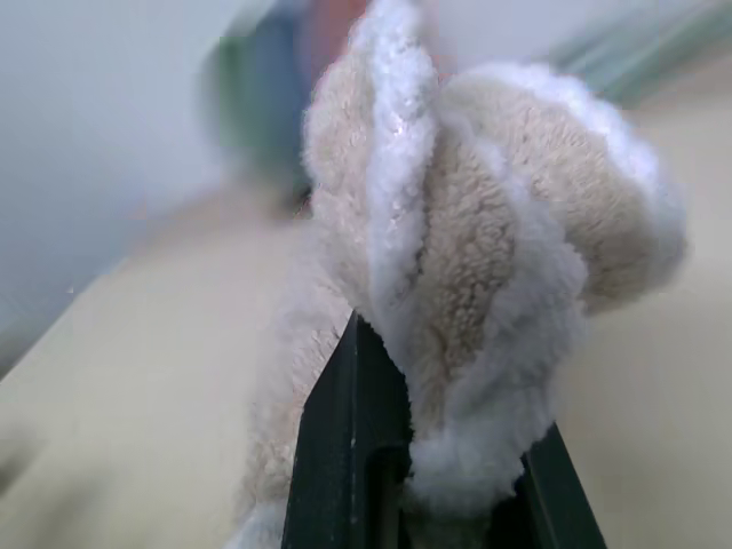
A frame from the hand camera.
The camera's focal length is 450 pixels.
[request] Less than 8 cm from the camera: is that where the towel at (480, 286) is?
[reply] Yep.
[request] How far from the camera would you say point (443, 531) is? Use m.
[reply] 0.058 m.
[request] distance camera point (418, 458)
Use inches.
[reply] 2.2 in.
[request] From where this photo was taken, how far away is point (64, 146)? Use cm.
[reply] 84.1 cm.
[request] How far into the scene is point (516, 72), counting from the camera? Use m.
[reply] 0.096 m.
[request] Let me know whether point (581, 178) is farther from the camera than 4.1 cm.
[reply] Yep.
